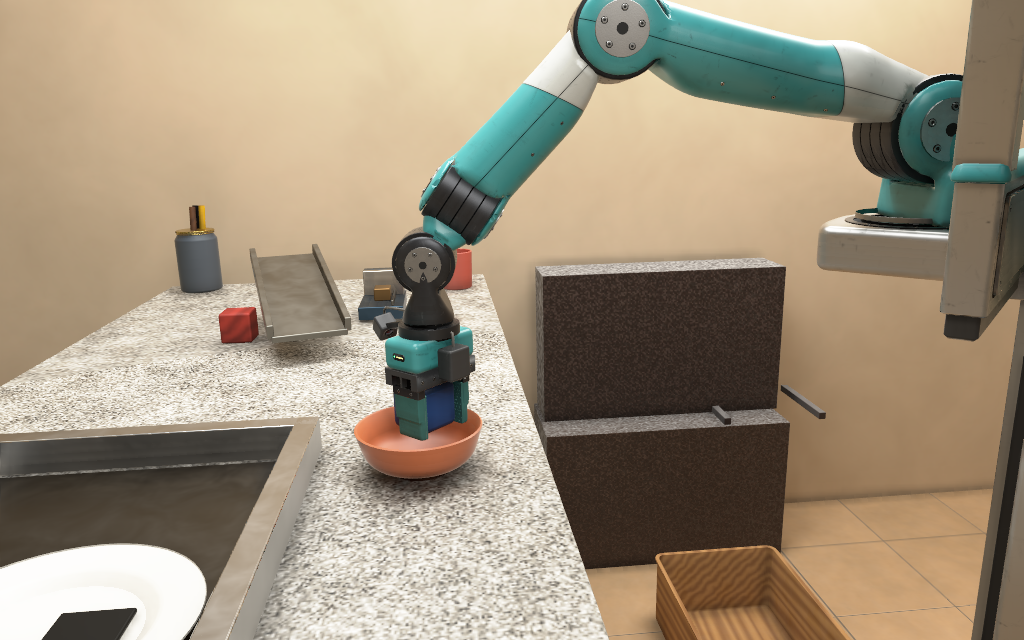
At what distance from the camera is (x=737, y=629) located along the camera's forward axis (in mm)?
1897

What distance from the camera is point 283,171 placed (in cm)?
211.9

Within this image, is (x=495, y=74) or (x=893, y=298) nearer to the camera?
(x=495, y=74)

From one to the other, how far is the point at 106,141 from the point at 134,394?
1181mm

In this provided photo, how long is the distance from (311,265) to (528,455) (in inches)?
33.89

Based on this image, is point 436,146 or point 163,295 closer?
point 163,295

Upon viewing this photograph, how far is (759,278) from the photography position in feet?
7.009

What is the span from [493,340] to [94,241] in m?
1.349

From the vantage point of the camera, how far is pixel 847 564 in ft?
7.143

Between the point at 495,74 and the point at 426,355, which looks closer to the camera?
the point at 426,355

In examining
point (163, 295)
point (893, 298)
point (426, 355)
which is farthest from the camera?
point (893, 298)

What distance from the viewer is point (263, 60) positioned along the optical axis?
204.5cm

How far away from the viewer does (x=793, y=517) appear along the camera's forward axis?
2.445 metres

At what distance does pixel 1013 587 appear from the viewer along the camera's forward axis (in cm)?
51.8

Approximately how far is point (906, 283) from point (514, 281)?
1.256m

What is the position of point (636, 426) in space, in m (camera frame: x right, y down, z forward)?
(0.353, 0.302, 2.130)

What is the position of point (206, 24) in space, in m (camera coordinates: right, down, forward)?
(-0.818, -0.791, 2.010)

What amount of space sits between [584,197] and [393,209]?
562 millimetres

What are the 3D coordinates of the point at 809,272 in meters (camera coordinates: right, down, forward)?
(0.931, -0.149, 2.349)

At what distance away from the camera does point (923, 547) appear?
225.6cm

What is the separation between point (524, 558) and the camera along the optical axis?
2.305 ft

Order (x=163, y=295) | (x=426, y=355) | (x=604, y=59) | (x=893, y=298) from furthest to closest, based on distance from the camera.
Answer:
(x=893, y=298), (x=163, y=295), (x=426, y=355), (x=604, y=59)

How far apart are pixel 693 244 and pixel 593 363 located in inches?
19.64
